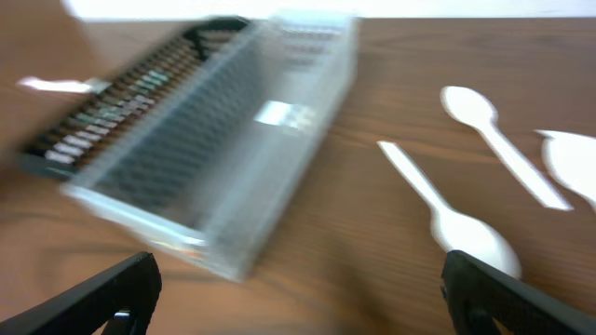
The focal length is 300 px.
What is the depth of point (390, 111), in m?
0.364
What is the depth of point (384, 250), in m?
0.243
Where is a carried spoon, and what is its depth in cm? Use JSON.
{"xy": [568, 148], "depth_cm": 28.3}
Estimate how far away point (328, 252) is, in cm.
25.0
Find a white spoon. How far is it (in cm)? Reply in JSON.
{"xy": [468, 107], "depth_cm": 34.3}
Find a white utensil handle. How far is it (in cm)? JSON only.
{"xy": [533, 180], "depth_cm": 26.6}
